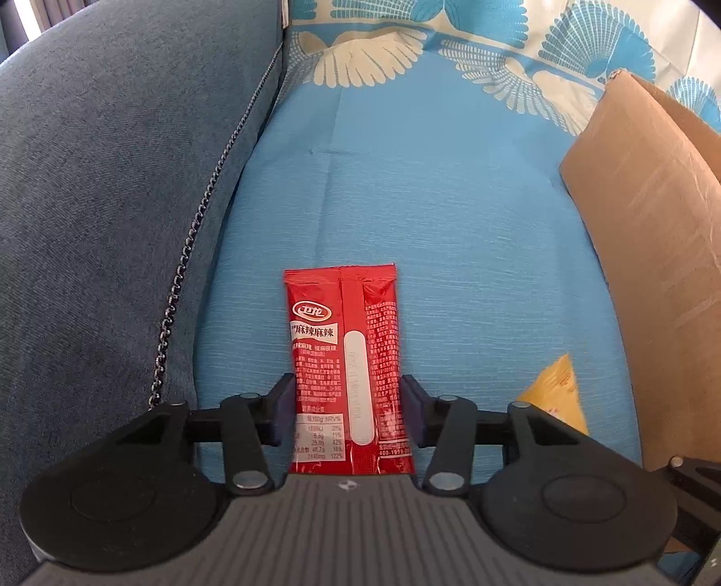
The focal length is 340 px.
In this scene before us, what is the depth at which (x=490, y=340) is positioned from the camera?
0.18m

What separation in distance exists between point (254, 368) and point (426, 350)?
0.09 meters

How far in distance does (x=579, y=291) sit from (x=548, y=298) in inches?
1.30

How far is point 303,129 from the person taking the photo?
26.5 centimetres

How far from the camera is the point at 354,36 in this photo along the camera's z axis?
32.0cm

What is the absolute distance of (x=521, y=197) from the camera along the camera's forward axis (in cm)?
23.7

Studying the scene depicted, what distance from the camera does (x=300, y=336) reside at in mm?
159

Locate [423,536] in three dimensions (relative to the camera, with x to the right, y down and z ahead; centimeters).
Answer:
(1.3, 4.0, 4.6)

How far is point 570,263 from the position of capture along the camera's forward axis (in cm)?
21.2

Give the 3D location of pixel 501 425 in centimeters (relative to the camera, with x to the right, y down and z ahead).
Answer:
(4.4, 3.6, 8.7)

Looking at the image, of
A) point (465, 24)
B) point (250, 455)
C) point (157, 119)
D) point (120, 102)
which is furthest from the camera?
point (465, 24)

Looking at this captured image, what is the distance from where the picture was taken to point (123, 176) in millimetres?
103

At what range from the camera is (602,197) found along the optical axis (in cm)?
20.4

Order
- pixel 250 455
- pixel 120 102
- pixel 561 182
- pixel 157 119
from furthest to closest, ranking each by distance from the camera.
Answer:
pixel 561 182 → pixel 157 119 → pixel 120 102 → pixel 250 455

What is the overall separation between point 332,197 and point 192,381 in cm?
15.3

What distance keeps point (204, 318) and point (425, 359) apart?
0.13 meters

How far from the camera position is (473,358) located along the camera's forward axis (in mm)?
178

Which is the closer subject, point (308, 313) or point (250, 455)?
point (250, 455)

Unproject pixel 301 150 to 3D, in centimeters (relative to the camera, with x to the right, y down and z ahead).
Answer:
(-4.0, -12.5, 25.4)

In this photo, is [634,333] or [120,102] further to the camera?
[634,333]

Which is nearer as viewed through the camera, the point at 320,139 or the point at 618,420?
the point at 618,420

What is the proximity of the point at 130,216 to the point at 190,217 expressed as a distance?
0.06 m

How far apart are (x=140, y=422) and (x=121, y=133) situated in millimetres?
109
